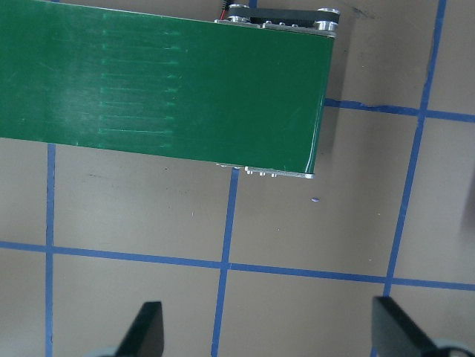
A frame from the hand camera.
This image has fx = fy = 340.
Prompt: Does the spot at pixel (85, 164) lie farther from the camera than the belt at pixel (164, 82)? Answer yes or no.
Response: yes

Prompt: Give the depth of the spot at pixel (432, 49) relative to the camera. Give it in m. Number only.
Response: 0.437

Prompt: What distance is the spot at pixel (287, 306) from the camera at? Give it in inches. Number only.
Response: 19.7

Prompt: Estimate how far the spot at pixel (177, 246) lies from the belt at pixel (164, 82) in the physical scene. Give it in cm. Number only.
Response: 22.6

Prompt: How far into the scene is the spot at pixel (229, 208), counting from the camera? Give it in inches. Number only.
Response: 18.6

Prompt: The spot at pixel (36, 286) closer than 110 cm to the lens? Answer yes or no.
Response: yes

